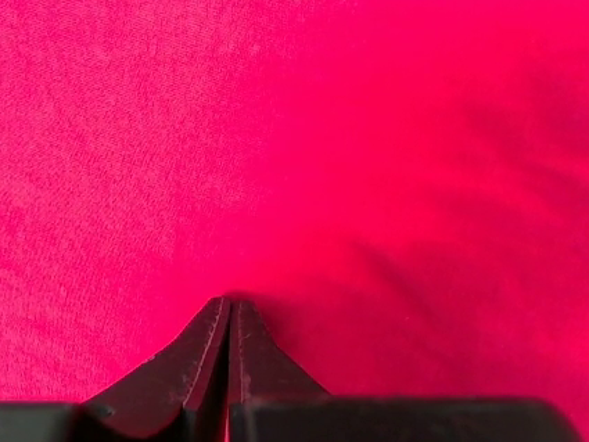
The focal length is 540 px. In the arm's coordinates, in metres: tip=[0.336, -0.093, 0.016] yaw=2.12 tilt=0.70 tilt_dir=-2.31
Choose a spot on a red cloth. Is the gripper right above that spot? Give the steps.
Red cloth: at (406, 128)
Going straight down, the gripper lands at: (232, 309)
Error right in the picture ≈ 0.043 m
Error up in the picture ≈ 0.050 m
Picture right, in the arm's axes = (cos(yaw), sin(yaw)) = (cos(2.12), sin(2.12)) = (-0.522, 0.853)
Picture up, in the arm's axes = (-sin(yaw), cos(yaw)) = (-0.853, -0.522)
Move = error right × picture right + error up × picture up = 0.043 × (-0.522, 0.853) + 0.050 × (-0.853, -0.522) = (-0.065, 0.011) m
Target = tip + move = (0.336, -0.093) + (-0.065, 0.011) = (0.271, -0.082) m
Distance to move = √((-0.065)² + 0.011²) = 0.066 m
Lined up (within 0.02 m)? 0.066 ≥ 0.02, so no
